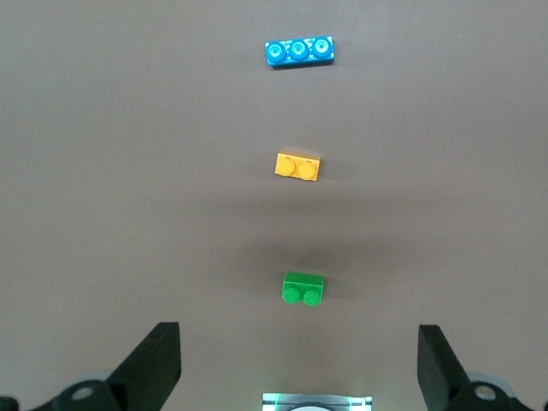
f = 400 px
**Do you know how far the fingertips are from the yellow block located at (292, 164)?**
Estimated at 438 millimetres.

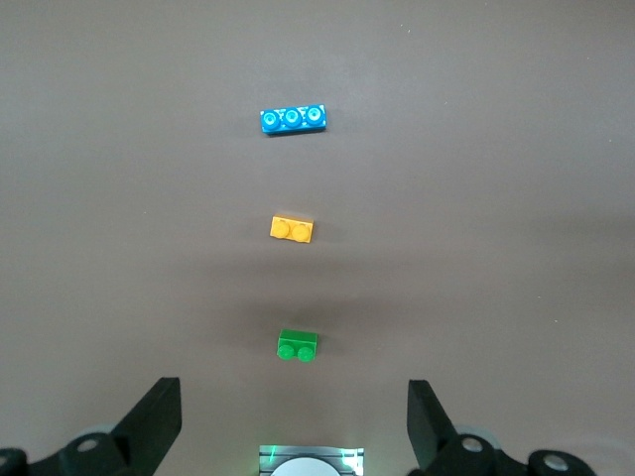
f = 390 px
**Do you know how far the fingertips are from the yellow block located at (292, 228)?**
Estimated at 440 millimetres.

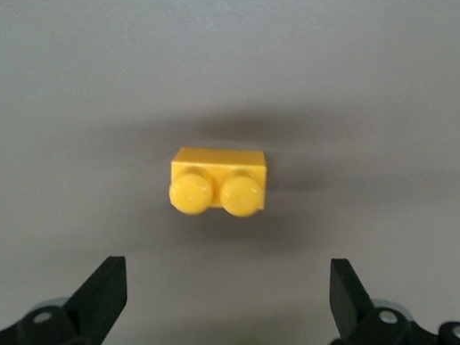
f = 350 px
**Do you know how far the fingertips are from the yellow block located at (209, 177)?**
Estimated at 74 millimetres.

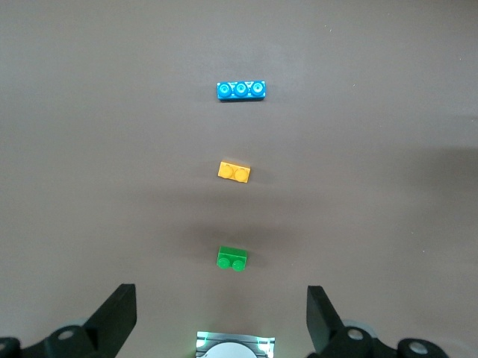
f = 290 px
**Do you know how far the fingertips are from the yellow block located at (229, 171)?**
Estimated at 441 millimetres.

